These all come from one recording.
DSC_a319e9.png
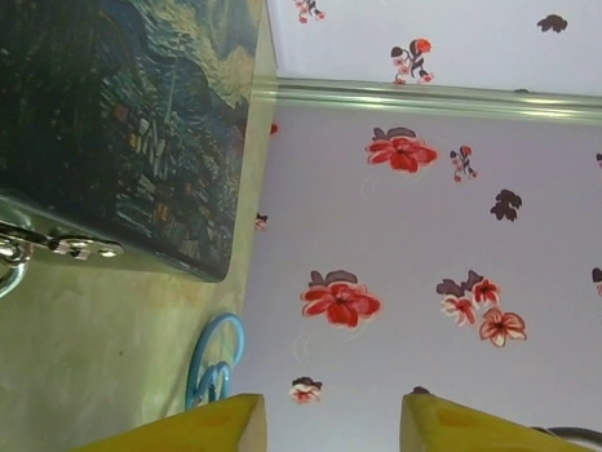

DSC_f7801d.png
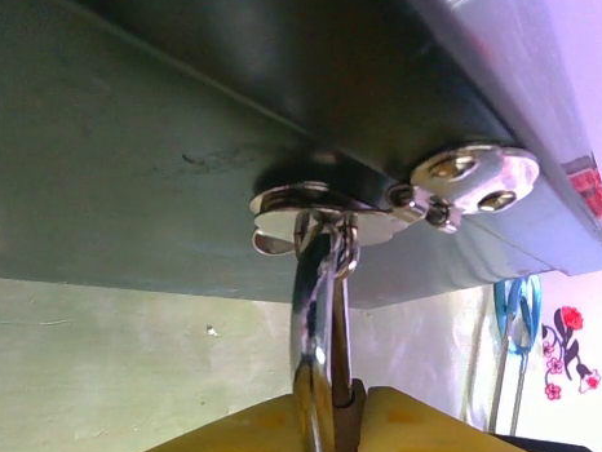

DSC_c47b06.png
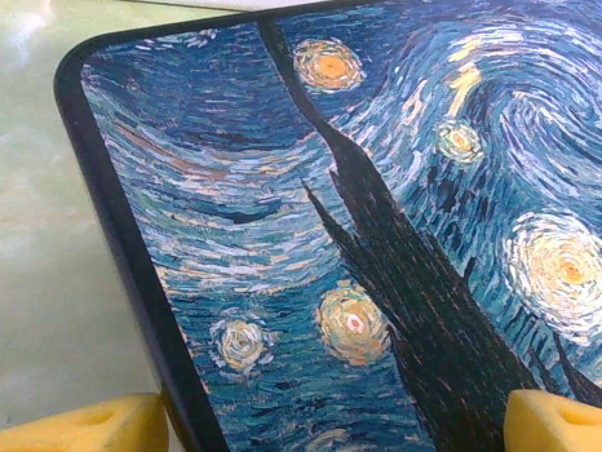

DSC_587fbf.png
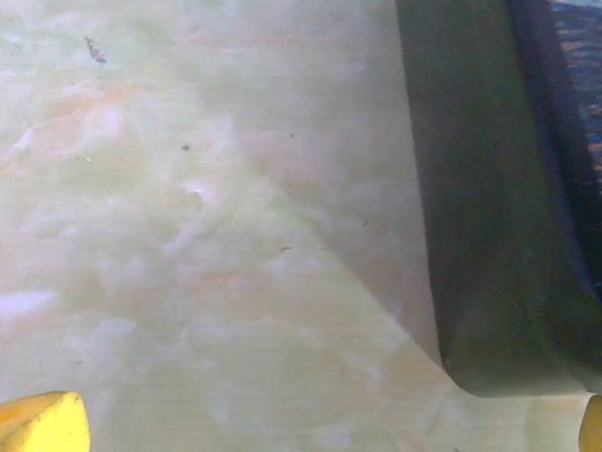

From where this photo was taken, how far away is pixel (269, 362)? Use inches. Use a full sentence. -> Seen from the camera, pixel (269, 362) lies at a depth of 5.5 inches.
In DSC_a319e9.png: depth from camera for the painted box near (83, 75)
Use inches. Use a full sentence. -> From the lens, the painted box near (83, 75) is about 4.4 inches away.
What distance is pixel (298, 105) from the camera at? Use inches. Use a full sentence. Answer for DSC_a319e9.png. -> The z-distance from the camera to pixel (298, 105) is 35.6 inches.
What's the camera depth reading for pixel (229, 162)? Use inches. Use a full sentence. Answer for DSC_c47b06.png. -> Pixel (229, 162) is at a depth of 4.1 inches.
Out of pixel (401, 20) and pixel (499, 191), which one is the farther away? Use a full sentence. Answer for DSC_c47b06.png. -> Of the two, pixel (401, 20) and pixel (499, 191), the farther is pixel (401, 20).
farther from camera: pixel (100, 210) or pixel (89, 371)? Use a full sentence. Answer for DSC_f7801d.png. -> Of pixel (100, 210) and pixel (89, 371), the one farther from the camera is pixel (89, 371).
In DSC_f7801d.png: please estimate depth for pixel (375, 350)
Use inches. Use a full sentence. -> Pixel (375, 350) has a depth from the camera of 10.0 inches.
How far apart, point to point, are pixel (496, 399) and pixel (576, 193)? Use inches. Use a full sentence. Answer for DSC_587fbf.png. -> distance from pixel (496, 399) to pixel (576, 193) is roughly 3.3 inches
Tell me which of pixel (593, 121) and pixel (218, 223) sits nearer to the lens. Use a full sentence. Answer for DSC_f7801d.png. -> Looking at pixel (593, 121) and pixel (218, 223), what sits nearer the lens is pixel (218, 223).
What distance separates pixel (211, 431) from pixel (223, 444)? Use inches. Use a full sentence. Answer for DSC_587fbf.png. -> From pixel (211, 431) to pixel (223, 444) it is 0.2 inches.
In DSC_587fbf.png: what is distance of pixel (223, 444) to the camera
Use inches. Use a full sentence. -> Seen from the camera, pixel (223, 444) lies at a depth of 5.2 inches.
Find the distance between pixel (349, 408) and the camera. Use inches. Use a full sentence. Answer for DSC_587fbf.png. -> The range from the camera to pixel (349, 408) is 5.3 inches.
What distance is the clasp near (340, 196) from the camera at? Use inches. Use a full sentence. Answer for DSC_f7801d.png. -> Relative to the camera, the clasp near (340, 196) sits at a depth of 3.2 inches.
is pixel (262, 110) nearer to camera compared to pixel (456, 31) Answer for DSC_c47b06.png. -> yep
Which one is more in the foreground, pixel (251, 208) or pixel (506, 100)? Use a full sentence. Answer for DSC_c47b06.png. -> The nearer to the camera, of pixel (251, 208) and pixel (506, 100), is pixel (251, 208).
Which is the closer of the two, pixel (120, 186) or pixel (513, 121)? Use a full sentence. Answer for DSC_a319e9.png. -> For pixel (120, 186) versus pixel (513, 121), closer to the camera is pixel (120, 186).
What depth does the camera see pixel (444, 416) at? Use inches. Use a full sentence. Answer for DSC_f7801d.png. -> The z-distance from the camera to pixel (444, 416) is 3.1 inches.
